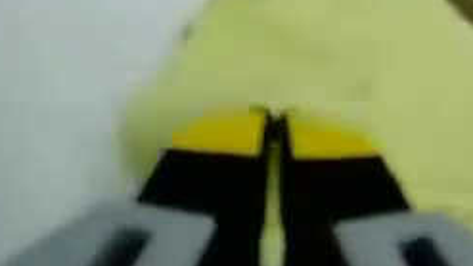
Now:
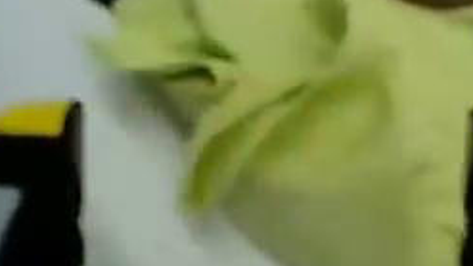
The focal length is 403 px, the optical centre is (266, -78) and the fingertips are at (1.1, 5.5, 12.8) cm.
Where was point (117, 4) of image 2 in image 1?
out of view
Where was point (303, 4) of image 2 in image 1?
[381, 0]
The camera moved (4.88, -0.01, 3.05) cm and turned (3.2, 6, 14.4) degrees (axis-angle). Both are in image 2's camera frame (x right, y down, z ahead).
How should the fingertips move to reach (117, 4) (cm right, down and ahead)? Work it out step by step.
Match in image 1: out of view, so can't triangulate
Depth by eye ~ 28.1 cm
Right of the camera ~ -11.1 cm
Down from the camera ~ 6.2 cm
From the fingertips = (right, down, depth) - fingertips = (-11.1, 6.2, 28.1) - (1.1, 5.5, 12.8) = (-12.2, 0.7, 15.3) cm
Would the fingertips close on that exact spot? no
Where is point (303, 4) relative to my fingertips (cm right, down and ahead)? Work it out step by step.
Match in image 1: (381, 0)
Lens distortion: too large to triangulate
Depth by eye ~ 26.1 cm
Right of the camera ~ 2.4 cm
Down from the camera ~ 5.5 cm
From the fingertips = (right, down, depth) - fingertips = (2.4, 5.5, 26.1) - (1.1, 5.5, 12.8) = (1.3, 0.0, 13.3) cm
Would the fingertips close on that exact spot? no
